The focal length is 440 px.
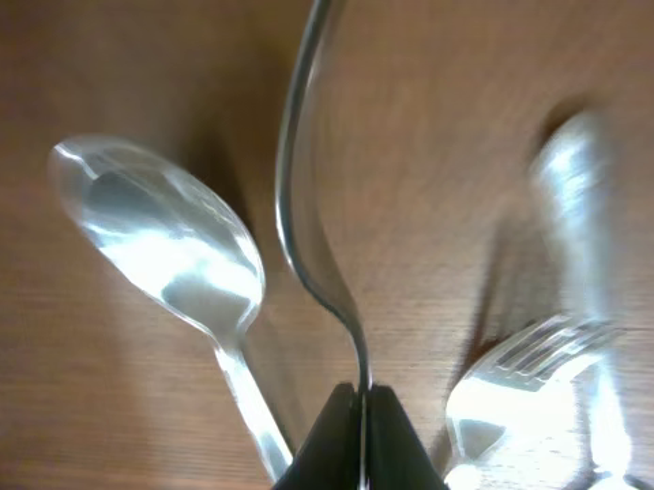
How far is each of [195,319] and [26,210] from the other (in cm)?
6.0

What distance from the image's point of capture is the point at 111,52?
118mm

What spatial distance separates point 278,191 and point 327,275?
2.9 centimetres

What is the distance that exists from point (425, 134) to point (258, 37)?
4.9 cm

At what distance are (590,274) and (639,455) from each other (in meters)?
0.07

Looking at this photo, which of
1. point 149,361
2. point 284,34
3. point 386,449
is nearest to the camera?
point 386,449

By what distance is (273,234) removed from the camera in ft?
0.43

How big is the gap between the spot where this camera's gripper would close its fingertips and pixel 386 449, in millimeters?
30

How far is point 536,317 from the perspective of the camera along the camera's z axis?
129 millimetres

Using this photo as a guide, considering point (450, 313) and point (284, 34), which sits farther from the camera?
point (450, 313)

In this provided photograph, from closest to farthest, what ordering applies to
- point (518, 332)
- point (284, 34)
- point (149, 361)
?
1. point (284, 34)
2. point (518, 332)
3. point (149, 361)

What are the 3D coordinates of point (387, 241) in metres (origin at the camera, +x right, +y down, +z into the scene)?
(0.018, -0.001, 0.127)

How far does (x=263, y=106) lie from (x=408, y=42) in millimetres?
40

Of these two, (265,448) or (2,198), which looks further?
(265,448)

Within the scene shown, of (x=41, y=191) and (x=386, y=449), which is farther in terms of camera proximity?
(x=41, y=191)

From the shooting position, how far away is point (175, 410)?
0.16 metres

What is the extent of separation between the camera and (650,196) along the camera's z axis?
112 millimetres

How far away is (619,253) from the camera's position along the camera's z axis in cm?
11.9

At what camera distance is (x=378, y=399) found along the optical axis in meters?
0.08

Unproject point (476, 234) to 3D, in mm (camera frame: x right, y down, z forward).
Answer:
(42, -3, 122)

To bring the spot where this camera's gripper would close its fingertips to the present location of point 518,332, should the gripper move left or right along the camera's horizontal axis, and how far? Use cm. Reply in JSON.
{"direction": "right", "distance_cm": 5.2}

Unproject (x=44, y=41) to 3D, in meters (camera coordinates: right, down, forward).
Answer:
(-0.073, -0.053, 0.120)

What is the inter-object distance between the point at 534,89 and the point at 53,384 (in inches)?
7.18

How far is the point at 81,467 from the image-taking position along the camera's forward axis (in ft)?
0.58

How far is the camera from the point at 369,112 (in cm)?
11.5

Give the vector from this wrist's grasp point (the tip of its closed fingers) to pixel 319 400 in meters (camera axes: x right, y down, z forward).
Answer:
(-0.010, 0.019, 0.057)

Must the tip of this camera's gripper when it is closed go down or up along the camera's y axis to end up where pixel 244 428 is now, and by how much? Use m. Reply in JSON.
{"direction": "down", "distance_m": 0.031}
